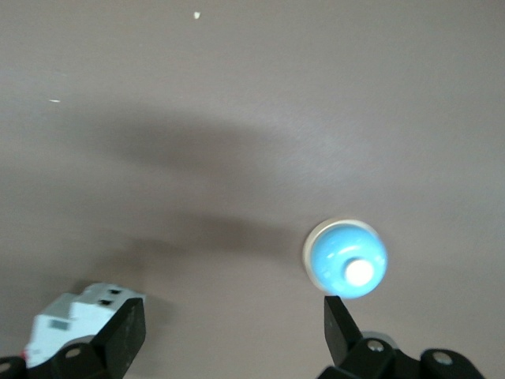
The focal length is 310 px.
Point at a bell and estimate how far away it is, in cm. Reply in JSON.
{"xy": [346, 257], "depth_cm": 22.5}
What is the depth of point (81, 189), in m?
0.24
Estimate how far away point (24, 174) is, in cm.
24.2
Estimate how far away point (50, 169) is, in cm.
24.2
